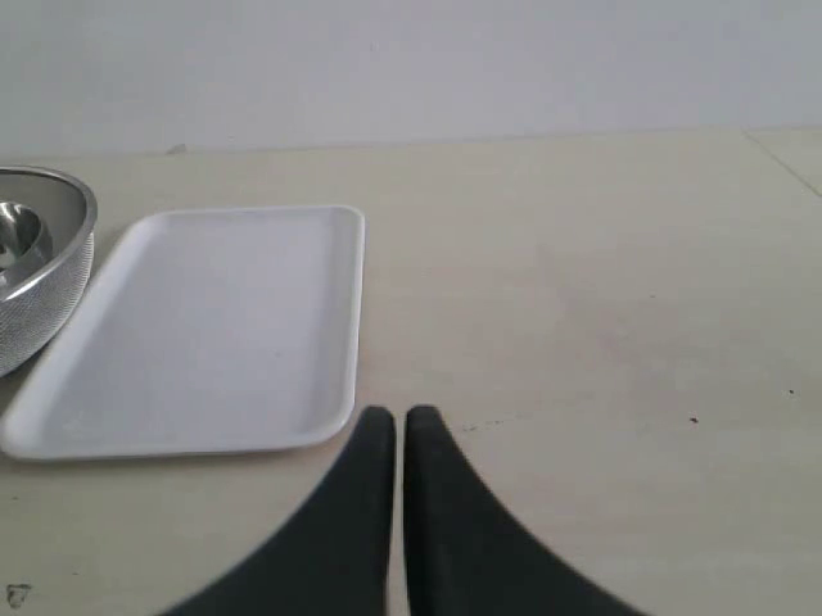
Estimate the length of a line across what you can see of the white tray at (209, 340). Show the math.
Actual span ~ 19.6 cm
Edges: (58, 337), (357, 326)
Span in pixels = sqrt((357 - 58)**2 + (337 - 326)**2) = 299 px
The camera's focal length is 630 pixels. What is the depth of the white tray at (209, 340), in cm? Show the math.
Distance from the camera = focal length * actual span / span in pixels = 630 * 19.6 / 299 = 41.3 cm
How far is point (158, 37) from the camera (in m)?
0.606
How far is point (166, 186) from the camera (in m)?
0.626
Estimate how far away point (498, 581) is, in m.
0.065
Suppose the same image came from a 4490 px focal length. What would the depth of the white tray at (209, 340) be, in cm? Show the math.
Distance from the camera = focal length * actual span / span in pixels = 4490 * 19.6 / 299 = 294.3 cm
